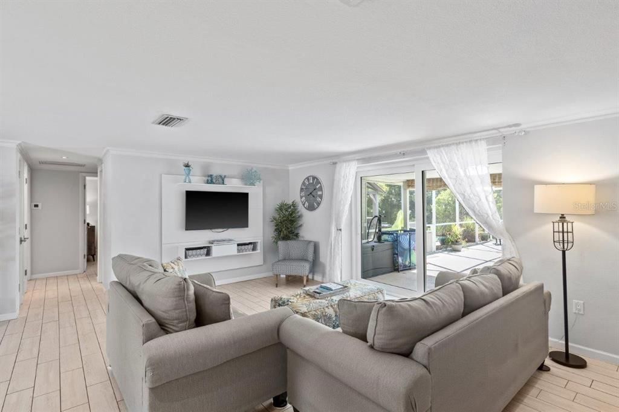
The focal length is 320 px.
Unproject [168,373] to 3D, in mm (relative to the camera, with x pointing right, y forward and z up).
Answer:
(-712, 1622, -846)

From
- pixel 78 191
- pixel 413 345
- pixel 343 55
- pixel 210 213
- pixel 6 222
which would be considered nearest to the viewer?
pixel 413 345

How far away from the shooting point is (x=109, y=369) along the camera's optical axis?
2715mm

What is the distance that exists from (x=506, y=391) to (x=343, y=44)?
235cm

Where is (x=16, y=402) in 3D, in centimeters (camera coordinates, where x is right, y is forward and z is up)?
(-207, 227, -139)

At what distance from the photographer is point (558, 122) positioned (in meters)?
3.17

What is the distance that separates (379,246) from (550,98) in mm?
3165

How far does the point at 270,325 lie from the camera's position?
2.02 m

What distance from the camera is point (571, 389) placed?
247 centimetres

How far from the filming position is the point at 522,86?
91.4 inches

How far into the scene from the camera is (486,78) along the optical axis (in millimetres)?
2182

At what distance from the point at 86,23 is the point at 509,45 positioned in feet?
7.08

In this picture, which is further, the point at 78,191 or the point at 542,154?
the point at 78,191

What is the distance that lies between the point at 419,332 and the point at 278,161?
15.7 ft

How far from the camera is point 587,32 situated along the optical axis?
1615 mm

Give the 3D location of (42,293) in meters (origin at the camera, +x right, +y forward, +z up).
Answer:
(-4.32, 5.19, -1.41)

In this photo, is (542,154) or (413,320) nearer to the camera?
(413,320)

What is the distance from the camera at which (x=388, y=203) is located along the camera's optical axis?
5047 mm

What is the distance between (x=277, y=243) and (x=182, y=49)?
15.7 feet

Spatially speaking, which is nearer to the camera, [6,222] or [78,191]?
[6,222]

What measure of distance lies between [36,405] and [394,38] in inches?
130

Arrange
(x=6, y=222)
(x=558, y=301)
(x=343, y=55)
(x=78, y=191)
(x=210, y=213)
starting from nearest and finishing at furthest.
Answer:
(x=343, y=55) → (x=558, y=301) → (x=6, y=222) → (x=210, y=213) → (x=78, y=191)

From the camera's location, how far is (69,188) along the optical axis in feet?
22.0
